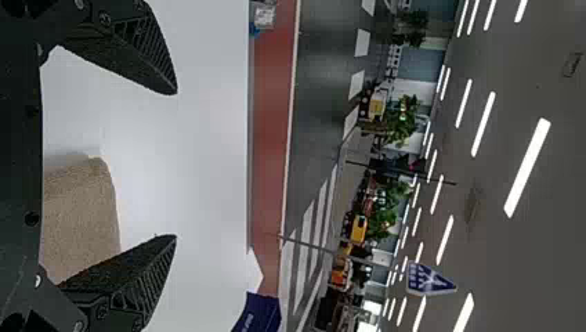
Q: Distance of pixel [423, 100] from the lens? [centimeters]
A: 1076.9 centimeters.
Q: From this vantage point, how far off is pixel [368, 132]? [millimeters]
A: 8905 millimeters.
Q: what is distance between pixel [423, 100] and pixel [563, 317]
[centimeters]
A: 925.6 centimeters.
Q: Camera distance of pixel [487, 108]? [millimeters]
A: 5591 millimeters.
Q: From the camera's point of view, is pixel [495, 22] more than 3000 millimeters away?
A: Yes.
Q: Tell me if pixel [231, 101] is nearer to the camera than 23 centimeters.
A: No.
